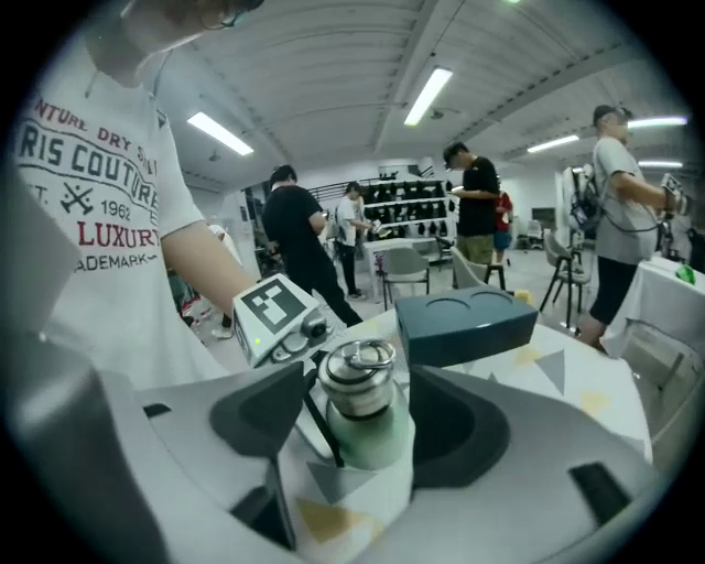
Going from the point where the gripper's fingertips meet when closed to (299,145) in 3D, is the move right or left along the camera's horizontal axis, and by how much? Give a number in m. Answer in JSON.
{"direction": "left", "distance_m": 1.128}

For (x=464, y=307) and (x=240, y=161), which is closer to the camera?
(x=464, y=307)

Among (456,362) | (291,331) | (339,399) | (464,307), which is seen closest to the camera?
(339,399)

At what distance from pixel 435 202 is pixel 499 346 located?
358.2 centimetres

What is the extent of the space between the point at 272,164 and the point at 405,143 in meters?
3.077

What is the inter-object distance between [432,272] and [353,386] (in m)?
3.276

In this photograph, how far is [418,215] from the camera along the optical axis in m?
3.110

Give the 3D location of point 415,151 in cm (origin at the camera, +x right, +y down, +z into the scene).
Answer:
(141.6, -313.3, 316.8)

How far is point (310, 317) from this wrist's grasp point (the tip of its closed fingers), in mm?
80

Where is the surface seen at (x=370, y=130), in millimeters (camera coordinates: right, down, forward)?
(282, -2919, 2472)

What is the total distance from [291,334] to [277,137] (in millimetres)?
3585

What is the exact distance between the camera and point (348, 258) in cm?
230.6

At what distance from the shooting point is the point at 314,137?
2463 mm

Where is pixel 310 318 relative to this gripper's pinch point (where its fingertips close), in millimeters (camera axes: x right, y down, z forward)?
(-42, -16, 65)

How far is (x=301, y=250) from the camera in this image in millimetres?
1013

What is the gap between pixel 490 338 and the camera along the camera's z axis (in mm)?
214

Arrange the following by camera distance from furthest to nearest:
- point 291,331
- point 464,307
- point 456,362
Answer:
1. point 464,307
2. point 456,362
3. point 291,331

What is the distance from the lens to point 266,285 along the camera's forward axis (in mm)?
167

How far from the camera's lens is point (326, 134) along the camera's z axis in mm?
2453

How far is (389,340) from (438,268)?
327.9 centimetres

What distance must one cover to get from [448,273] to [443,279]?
297 millimetres

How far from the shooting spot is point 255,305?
14.7 cm

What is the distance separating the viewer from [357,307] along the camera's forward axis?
7.207 ft

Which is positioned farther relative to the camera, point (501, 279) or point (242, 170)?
point (242, 170)

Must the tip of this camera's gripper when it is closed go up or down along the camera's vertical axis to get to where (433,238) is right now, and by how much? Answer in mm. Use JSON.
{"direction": "up", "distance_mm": 976}

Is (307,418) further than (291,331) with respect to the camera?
Yes

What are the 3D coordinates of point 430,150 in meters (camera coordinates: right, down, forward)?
(1.777, -3.200, 3.127)
